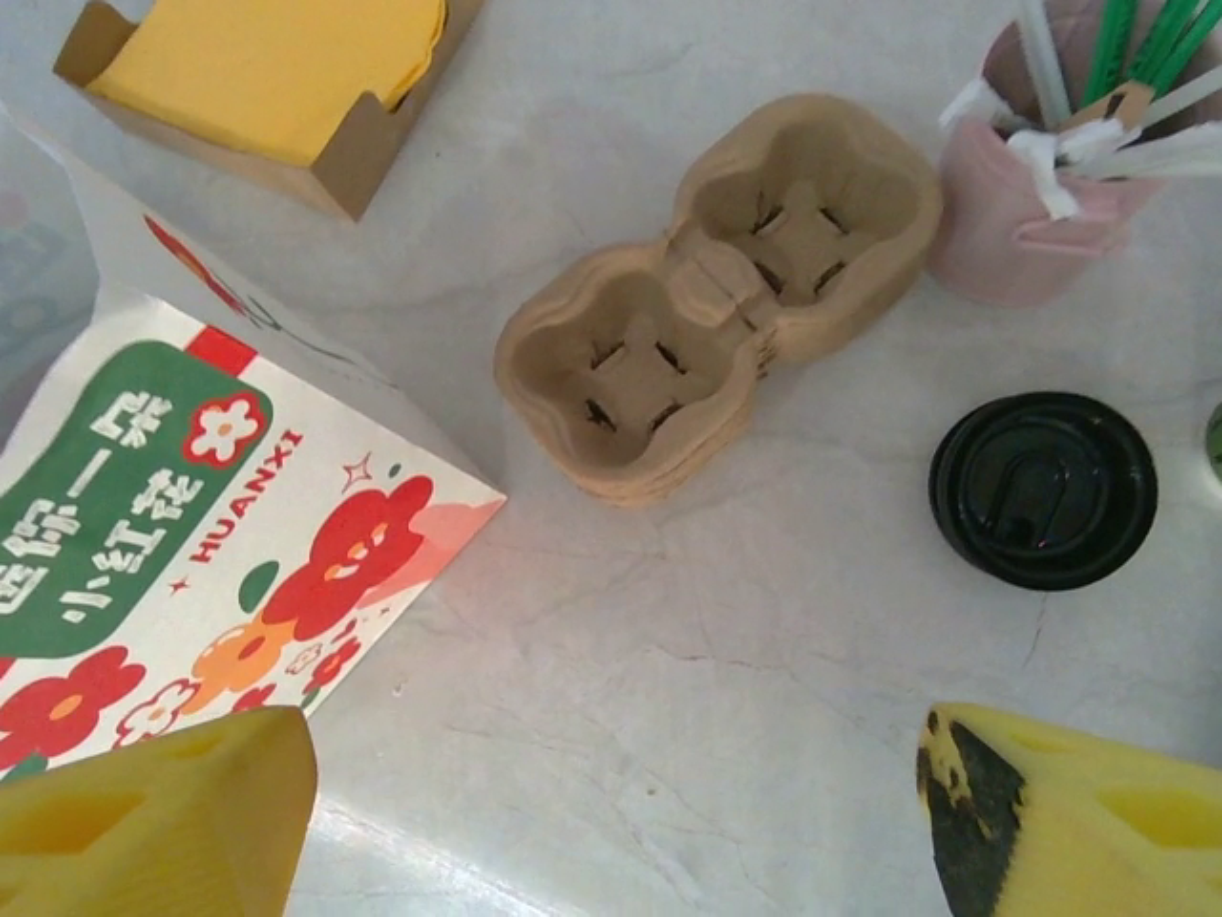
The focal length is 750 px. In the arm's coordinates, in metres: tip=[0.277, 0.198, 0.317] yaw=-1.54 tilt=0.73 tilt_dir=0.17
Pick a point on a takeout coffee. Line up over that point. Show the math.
Takeout coffee: at (1043, 490)
Spot straight below the gripper: (688, 685)
Gap right in the image ~ 0.171 m
Gap up in the image ~ 0.088 m
Image right, in the arm's axes = (cos(yaw), sin(yaw)) = (cos(-1.54), sin(-1.54)) = (0.031, -1.000)
Image up, in the arm's axes = (-sin(yaw), cos(yaw)) = (1.000, 0.031)
Move = gap right * image right + gap up * image up = 0.171 * (0.031, -1.000) + 0.088 * (1.000, 0.031) = (0.093, -0.168) m
New position = tip + move = (0.277, 0.198) + (0.093, -0.168) = (0.370, 0.030) m
Distance to move = sqrt(0.093**2 + (-0.168)**2) = 0.192 m
Lined up before the move (within 0.02 m)? 0.192 >= 0.02, so no
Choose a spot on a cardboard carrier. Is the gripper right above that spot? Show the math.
Cardboard carrier: at (716, 297)
Spot straight below the gripper: (688, 685)
Gap right in the image ~ 0.022 m
Gap up in the image ~ 0.168 m
Image right, in the arm's axes = (cos(yaw), sin(yaw)) = (cos(-1.54), sin(-1.54)) = (0.031, -1.000)
Image up, in the arm's axes = (-sin(yaw), cos(yaw)) = (1.000, 0.031)
Move = gap right * image right + gap up * image up = 0.022 * (0.031, -1.000) + 0.168 * (1.000, 0.031) = (0.169, -0.017) m
New position = tip + move = (0.277, 0.198) + (0.169, -0.017) = (0.446, 0.181) m
Distance to move = sqrt(0.169**2 + (-0.017)**2) = 0.170 m
Lined up (within 0.02 m)? 0.170 >= 0.02, so no
